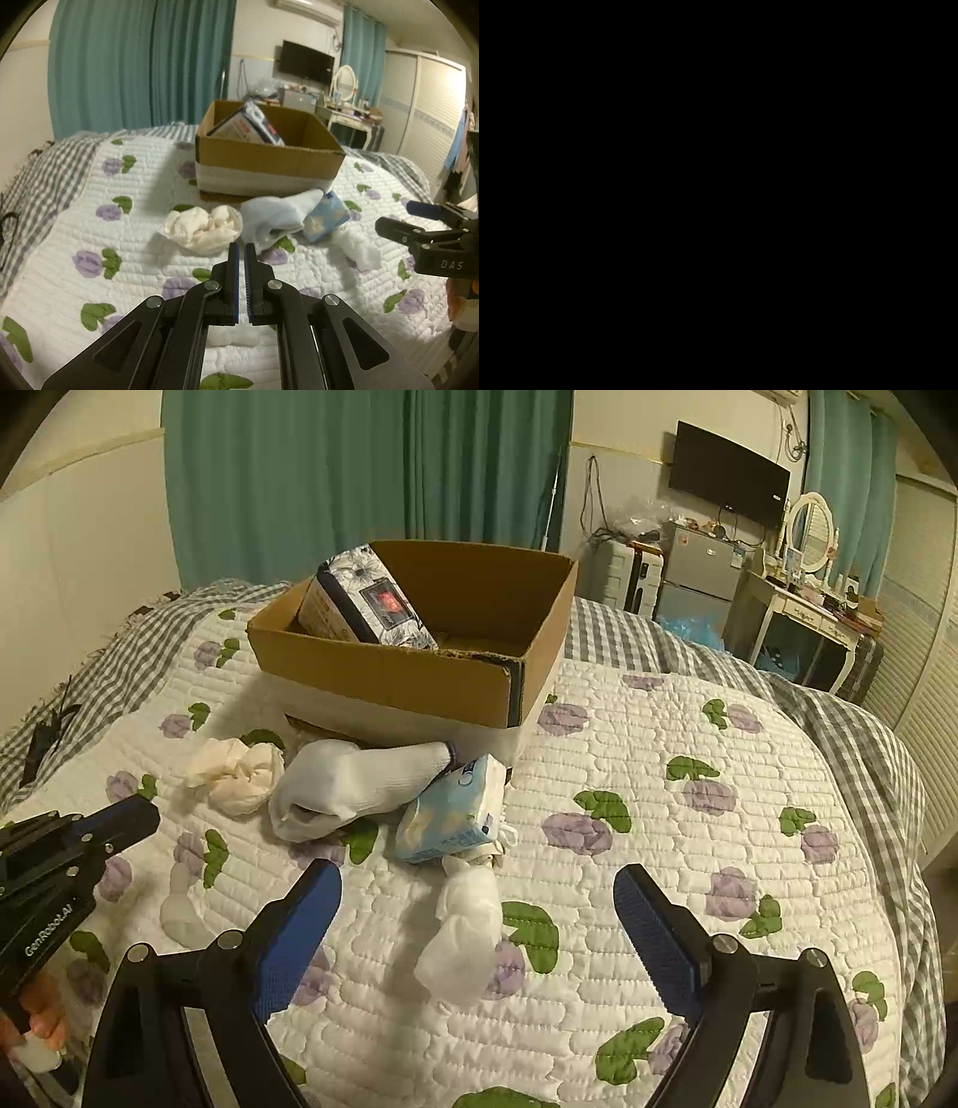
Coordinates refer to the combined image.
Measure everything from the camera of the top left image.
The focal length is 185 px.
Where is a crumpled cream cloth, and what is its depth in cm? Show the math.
Position in the image: (204, 225)
Endpoints: (200, 207), (202, 256)
Size in the image = sqrt((202 - 200)^2 + (256 - 207)^2) = 49 px
Physical size: about 5.8 cm
Distance = focal length * physical size / size in the image = 185 * 5.8 / 49 = 21.9 cm
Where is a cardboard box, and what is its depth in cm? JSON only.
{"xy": [269, 162], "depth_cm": 23.4}
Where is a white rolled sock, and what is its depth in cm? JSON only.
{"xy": [359, 249], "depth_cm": 19.5}
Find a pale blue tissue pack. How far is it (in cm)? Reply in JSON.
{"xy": [326, 219], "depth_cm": 23.9}
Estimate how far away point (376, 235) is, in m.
0.25
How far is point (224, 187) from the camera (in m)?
0.27
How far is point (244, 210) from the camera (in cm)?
23.4
